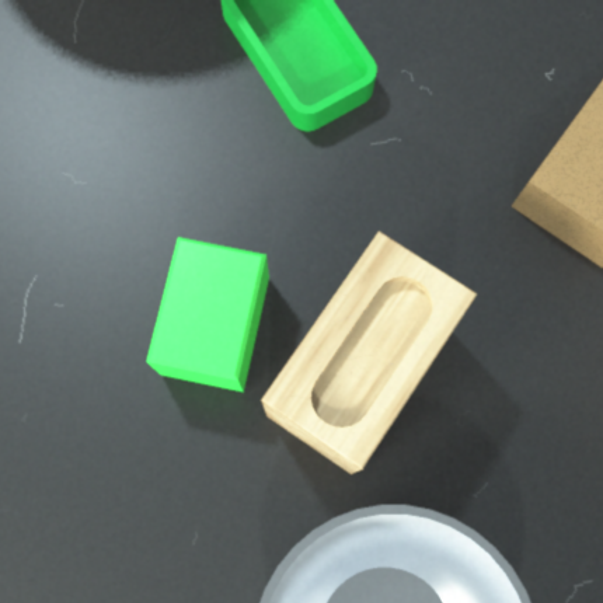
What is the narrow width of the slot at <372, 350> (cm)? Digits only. 1.9
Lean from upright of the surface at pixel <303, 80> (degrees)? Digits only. 90
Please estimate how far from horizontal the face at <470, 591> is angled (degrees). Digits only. 49
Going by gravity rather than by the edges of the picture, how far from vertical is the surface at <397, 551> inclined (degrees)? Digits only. 48
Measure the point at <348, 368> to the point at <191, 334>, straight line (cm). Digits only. 5.7
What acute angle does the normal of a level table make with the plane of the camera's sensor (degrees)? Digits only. 75
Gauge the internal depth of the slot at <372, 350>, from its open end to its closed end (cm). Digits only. 0.5
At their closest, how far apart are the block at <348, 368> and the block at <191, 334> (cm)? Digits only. 1.3
